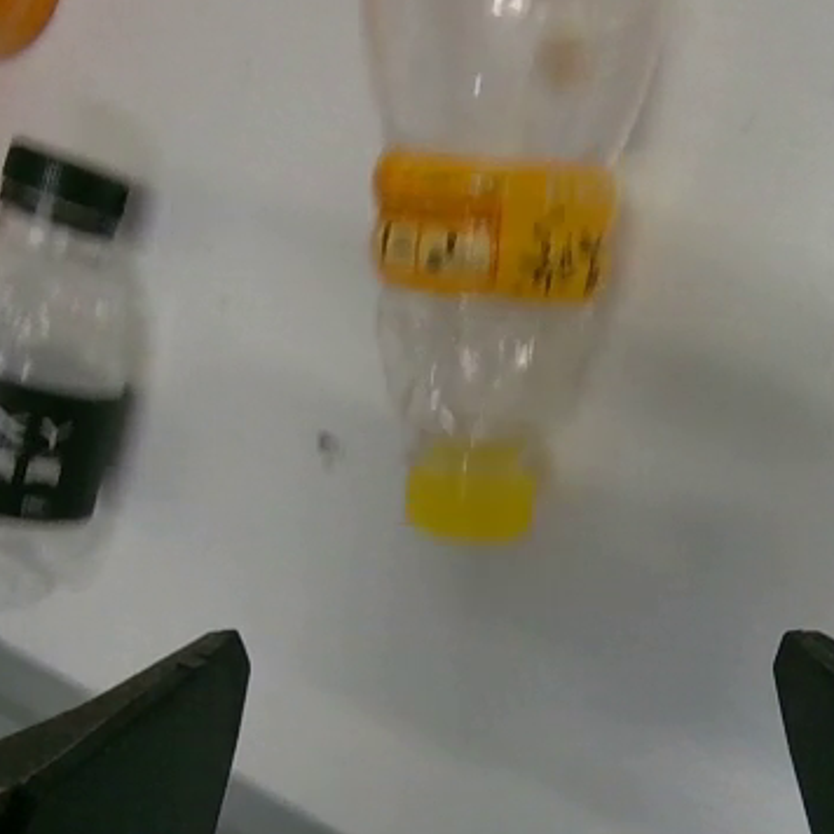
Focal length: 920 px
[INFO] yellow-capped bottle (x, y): (490, 223)
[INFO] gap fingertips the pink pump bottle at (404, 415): no pink pump bottle in view
